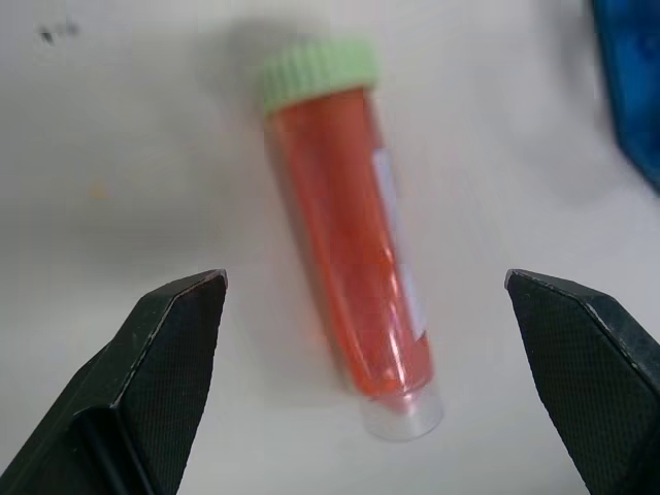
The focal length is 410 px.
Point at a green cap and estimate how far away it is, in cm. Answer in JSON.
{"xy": [315, 69], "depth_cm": 11.3}
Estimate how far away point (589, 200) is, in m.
0.161
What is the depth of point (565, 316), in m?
0.076
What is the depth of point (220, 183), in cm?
12.5
